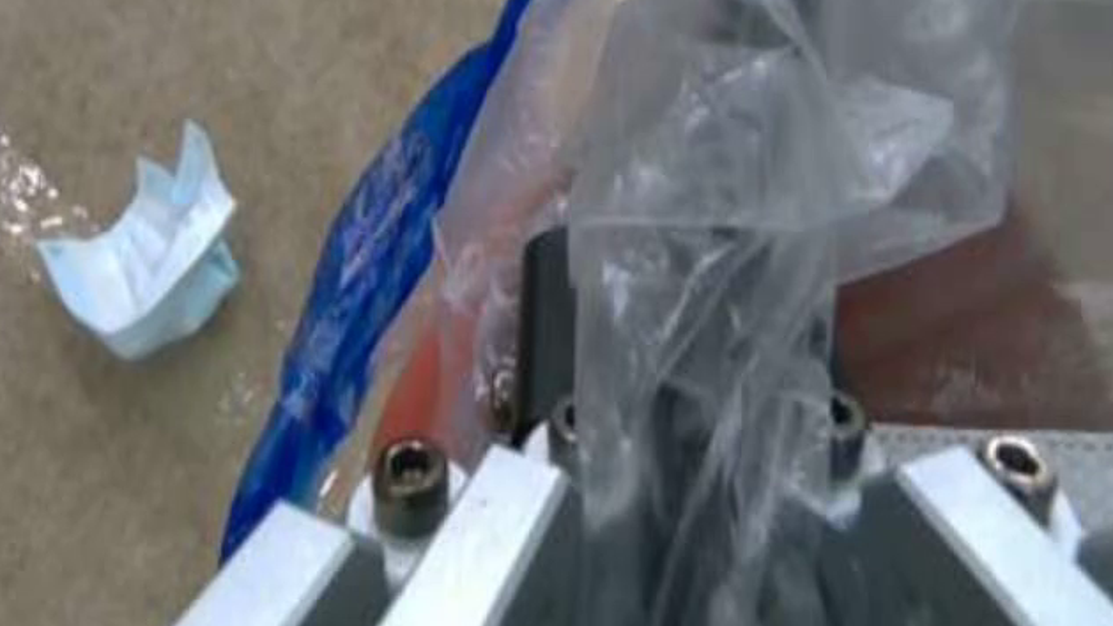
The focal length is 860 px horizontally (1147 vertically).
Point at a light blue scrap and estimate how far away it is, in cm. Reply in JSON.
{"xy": [149, 255], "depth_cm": 48.8}
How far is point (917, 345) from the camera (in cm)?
22.4
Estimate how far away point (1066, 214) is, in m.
0.22
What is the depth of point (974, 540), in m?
0.08
